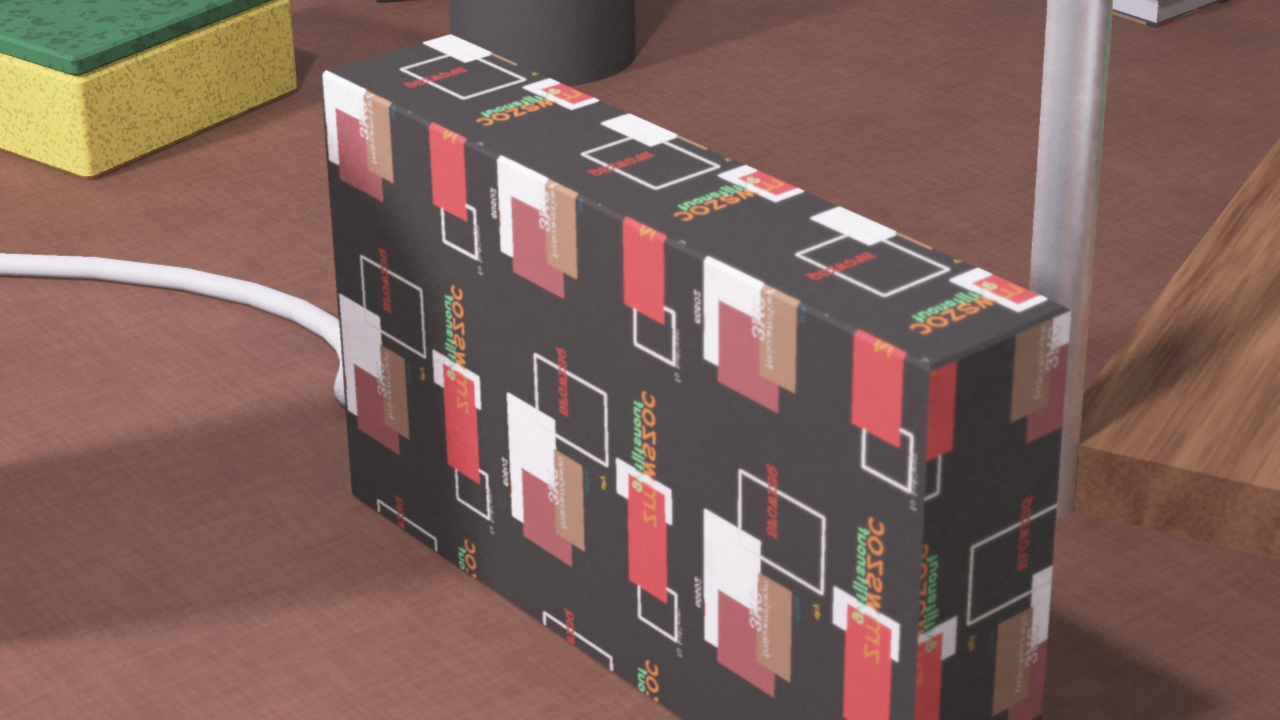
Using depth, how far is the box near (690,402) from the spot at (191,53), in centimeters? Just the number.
34.2
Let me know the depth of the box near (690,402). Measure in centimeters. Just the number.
47.1
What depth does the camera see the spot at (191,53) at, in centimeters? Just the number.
76.5
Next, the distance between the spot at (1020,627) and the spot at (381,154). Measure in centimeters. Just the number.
16.7
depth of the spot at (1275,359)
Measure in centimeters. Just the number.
60.3
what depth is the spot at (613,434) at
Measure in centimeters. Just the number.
49.4
